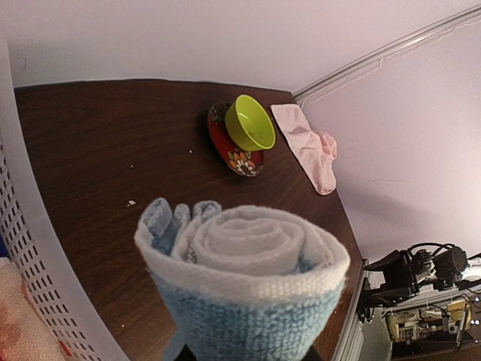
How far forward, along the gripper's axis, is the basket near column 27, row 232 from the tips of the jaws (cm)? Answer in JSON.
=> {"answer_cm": 3.1}
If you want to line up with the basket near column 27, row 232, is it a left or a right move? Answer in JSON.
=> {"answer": "left"}
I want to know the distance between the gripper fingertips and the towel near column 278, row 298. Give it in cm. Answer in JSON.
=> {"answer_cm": 4.9}
